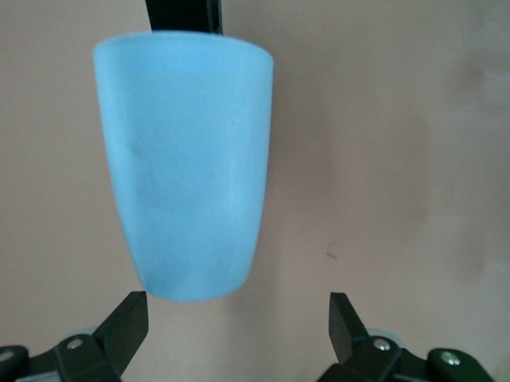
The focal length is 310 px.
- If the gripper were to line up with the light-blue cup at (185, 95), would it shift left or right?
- Left
